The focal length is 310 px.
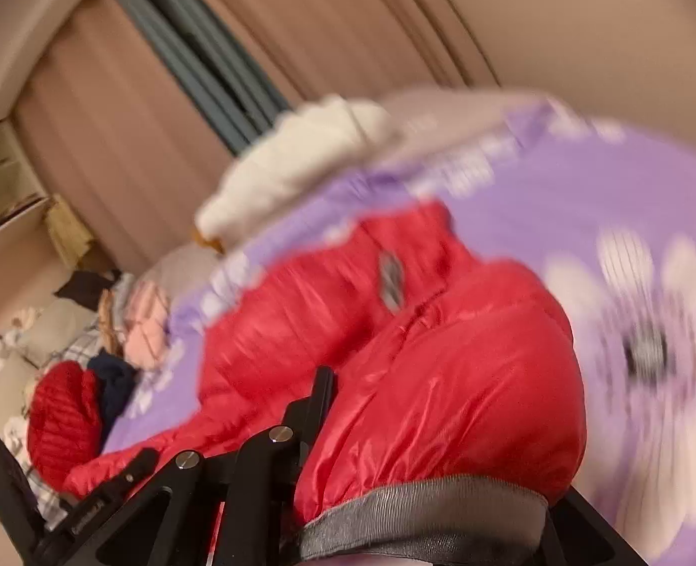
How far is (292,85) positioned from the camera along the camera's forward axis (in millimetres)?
1092

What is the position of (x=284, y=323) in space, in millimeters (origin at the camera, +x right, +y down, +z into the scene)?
(-53, 34, 251)

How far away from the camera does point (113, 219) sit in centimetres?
135.9

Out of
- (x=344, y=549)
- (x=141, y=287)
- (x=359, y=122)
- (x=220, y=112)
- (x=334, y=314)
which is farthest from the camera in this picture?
(x=220, y=112)

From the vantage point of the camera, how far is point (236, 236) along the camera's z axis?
2.495 feet

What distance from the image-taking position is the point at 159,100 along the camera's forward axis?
1.069 m

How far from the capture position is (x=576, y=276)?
19.7cm

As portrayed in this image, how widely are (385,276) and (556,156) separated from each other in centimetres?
32.3

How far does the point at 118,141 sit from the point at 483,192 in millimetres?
1713

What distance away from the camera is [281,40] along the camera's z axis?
974mm

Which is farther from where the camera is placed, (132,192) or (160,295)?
(132,192)

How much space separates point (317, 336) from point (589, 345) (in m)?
0.210

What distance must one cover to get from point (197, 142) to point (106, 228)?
31.11 inches

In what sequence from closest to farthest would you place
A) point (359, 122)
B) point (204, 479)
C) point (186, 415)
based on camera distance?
point (204, 479), point (186, 415), point (359, 122)

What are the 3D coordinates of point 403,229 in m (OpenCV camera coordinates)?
(0.064, -0.062, 0.348)

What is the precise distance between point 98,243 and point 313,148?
1.650m

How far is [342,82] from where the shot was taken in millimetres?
1090

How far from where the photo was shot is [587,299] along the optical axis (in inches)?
6.94

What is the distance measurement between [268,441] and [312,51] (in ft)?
4.563

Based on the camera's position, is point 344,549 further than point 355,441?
No

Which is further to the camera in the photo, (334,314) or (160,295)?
(160,295)

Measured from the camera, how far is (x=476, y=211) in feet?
1.183

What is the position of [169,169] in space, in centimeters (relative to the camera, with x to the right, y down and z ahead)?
(-89.7, -57.5, 127.3)
